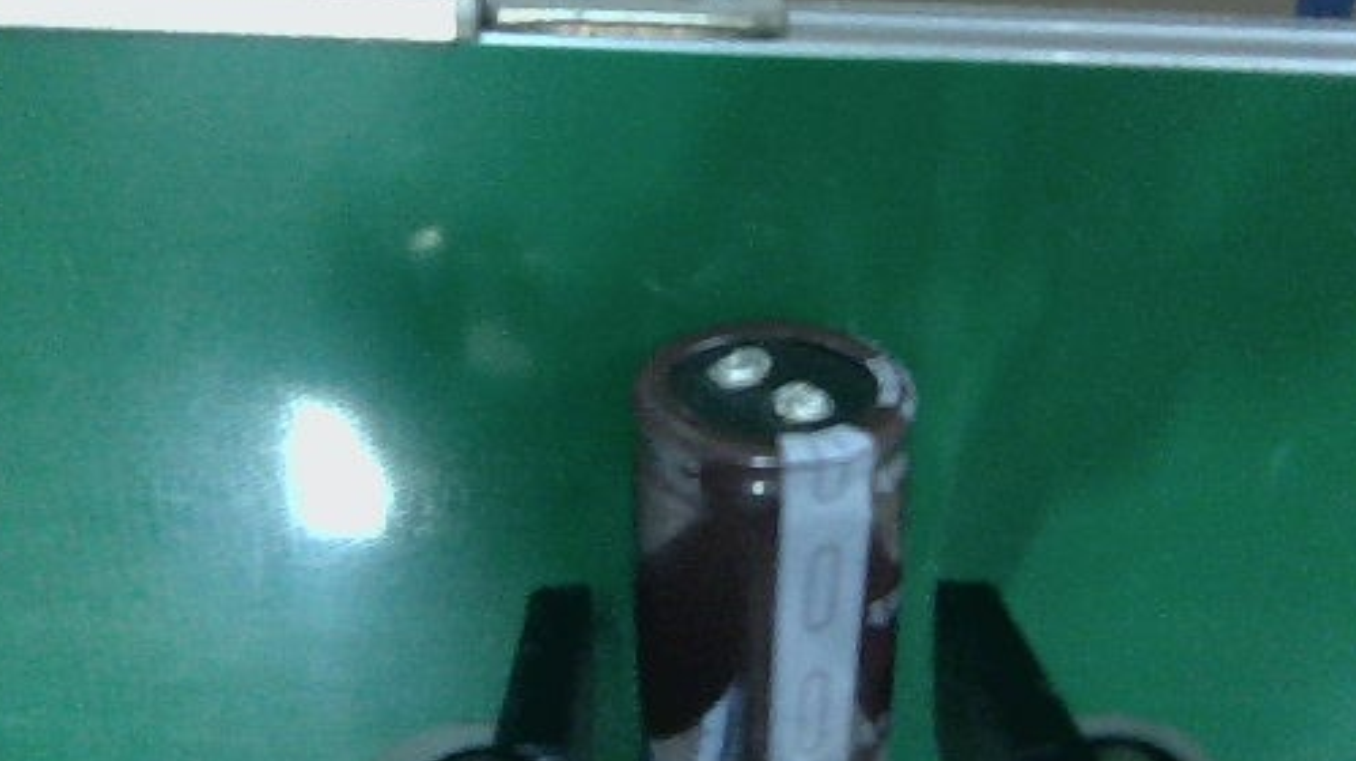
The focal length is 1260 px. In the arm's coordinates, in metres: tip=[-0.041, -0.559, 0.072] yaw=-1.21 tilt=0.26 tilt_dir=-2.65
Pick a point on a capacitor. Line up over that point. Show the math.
Capacitor: at (773, 612)
Spot straight below the gripper: (759, 659)
Gap right in the image ≈ -0.002 m
Gap up in the image ≈ 0.026 m
Image right, in the arm's axes = (cos(yaw), sin(yaw)) = (cos(-1.21), sin(-1.21)) = (0.353, -0.936)
Image up, in the arm's axes = (-sin(yaw), cos(yaw)) = (0.936, 0.353)
Move = gap right × image right + gap up × image up = -0.002 × (0.353, -0.936) + 0.026 × (0.936, 0.353) = (0.024, 0.011) m
Target = tip + move = (-0.041, -0.559) + (0.024, 0.011) = (-0.017, -0.548) m
Length of the move = √(0.024² + 0.011²) = 0.026 m
Lined up to begin with (within 0.02 m)? 0.026 ≥ 0.02, so no
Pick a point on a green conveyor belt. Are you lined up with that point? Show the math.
Green conveyor belt: at (1197, 316)
Spot straight below the gripper: (759, 659)
Gap right in the image ≈ 0.054 m
Gap up in the image ≈ 0.043 m
Image right, in the arm's axes = (cos(yaw), sin(yaw)) = (cos(-1.21), sin(-1.21)) = (0.353, -0.936)
Image up, in the arm's axes = (-sin(yaw), cos(yaw)) = (0.936, 0.353)
Move = gap right × image right + gap up × image up = 0.054 × (0.353, -0.936) + 0.043 × (0.936, 0.353) = (0.059, -0.035) m
Target = tip + move = (-0.041, -0.559) + (0.059, -0.035) = (0.018, -0.594) m
Length of the move = √(0.059² + (-0.035)²) = 0.069 m
Lined up (within 0.02 m)? 0.069 ≥ 0.02, so no
